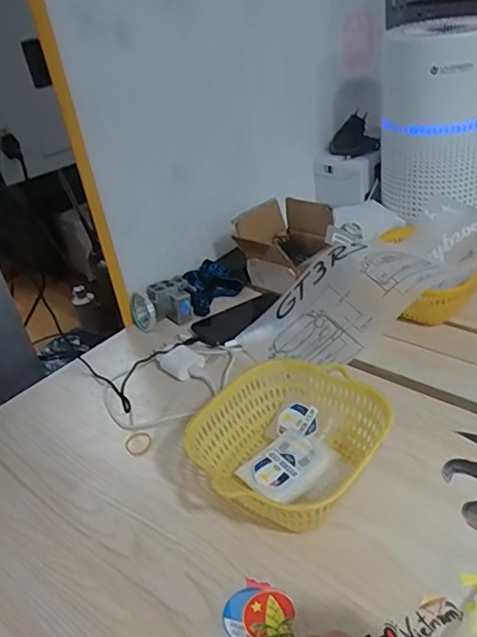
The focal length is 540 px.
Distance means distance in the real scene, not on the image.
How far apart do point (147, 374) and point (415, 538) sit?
37.3 centimetres

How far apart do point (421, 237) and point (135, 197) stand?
432 millimetres

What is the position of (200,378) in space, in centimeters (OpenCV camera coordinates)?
(-4.8, 7.6, 67.9)

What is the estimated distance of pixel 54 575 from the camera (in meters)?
0.475

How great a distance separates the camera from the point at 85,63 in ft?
2.172

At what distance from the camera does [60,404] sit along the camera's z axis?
0.677 meters

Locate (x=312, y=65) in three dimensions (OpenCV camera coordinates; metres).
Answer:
(0.144, -0.493, 1.045)

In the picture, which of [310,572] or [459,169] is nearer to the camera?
[310,572]

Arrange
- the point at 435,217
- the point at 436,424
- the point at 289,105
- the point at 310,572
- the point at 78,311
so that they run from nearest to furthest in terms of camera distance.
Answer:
the point at 310,572
the point at 436,424
the point at 435,217
the point at 289,105
the point at 78,311

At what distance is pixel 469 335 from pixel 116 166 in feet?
1.711

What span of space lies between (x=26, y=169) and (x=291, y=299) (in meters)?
1.072

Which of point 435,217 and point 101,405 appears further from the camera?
point 435,217

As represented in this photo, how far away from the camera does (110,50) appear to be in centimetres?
70.7

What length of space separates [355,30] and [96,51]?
2.207 feet

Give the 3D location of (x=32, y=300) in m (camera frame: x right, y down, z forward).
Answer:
(-0.601, -0.053, 1.592)

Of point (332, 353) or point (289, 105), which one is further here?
point (289, 105)

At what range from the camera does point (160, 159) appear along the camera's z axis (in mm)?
821

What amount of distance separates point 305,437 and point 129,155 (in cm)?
46.9

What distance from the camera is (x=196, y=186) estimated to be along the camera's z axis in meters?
0.916

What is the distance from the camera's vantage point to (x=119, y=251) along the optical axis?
82.3 cm

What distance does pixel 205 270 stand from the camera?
2.842 feet

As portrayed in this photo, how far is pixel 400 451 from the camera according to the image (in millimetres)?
531

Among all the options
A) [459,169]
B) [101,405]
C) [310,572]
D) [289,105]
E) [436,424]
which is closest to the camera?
[310,572]
